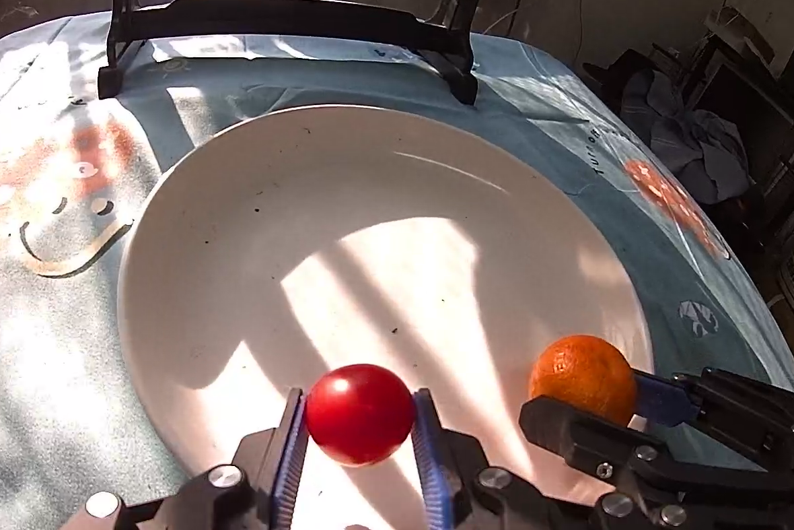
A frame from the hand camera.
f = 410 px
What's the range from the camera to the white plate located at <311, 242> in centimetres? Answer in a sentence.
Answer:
The camera is separated from the white plate located at <311, 242> by 20.7 cm.
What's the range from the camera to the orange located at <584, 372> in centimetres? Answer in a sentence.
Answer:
The camera is separated from the orange located at <584, 372> by 14.6 cm.
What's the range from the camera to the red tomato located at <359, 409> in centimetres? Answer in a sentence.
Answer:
The camera is separated from the red tomato located at <359, 409> by 10.5 cm.
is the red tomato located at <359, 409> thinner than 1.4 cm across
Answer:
no
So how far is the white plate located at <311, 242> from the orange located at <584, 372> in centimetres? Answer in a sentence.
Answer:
The Euclidean distance from the white plate located at <311, 242> to the orange located at <584, 372> measures 14.2 cm.
